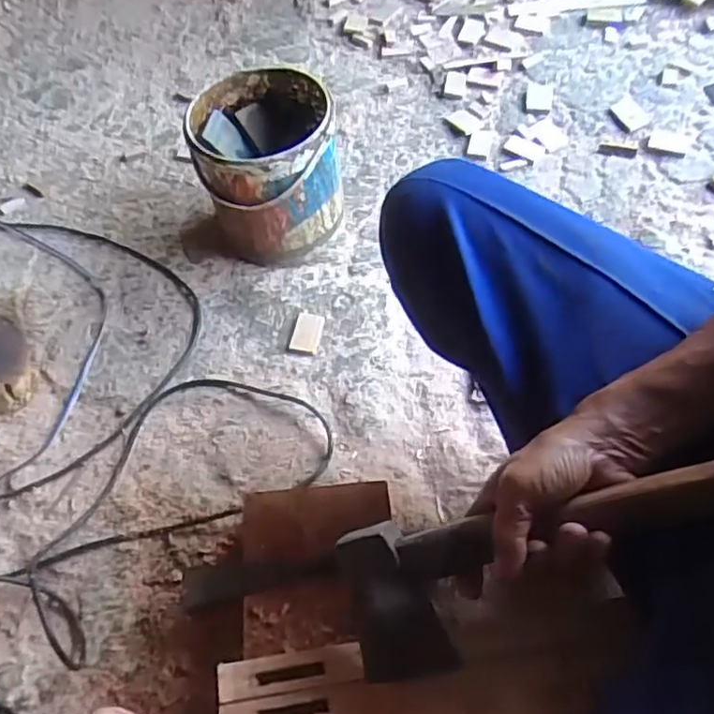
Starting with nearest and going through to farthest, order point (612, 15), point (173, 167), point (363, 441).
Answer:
point (363, 441), point (173, 167), point (612, 15)

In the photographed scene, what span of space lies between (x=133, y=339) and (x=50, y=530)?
257 millimetres

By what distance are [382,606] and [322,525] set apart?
0.506 ft

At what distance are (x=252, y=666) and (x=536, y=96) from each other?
3.030ft

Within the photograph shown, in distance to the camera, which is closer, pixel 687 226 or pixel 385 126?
pixel 687 226

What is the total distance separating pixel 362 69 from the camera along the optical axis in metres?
1.11

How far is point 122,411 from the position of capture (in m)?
0.81

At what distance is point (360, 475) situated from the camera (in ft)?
2.42

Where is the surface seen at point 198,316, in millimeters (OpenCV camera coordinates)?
(-213, -55, 869)

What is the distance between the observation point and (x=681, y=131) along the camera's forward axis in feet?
3.27

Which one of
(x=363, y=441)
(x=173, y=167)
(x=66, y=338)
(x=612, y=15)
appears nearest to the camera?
(x=363, y=441)

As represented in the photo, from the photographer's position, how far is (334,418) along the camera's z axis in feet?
2.55

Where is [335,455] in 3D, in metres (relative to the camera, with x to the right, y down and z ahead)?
(-0.024, 0.114, 0.751)

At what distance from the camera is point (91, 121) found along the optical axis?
1082 mm

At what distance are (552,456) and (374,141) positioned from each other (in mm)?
731

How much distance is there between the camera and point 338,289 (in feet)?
2.86

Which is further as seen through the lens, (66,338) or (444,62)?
(444,62)

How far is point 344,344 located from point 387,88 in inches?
20.00

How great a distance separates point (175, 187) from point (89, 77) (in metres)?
0.33

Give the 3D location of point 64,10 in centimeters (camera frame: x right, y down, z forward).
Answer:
(-54.4, -64.3, 120.3)

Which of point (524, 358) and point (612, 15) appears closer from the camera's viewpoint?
point (524, 358)

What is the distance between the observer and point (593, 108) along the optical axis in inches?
40.48

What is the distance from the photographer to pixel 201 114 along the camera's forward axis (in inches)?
31.64
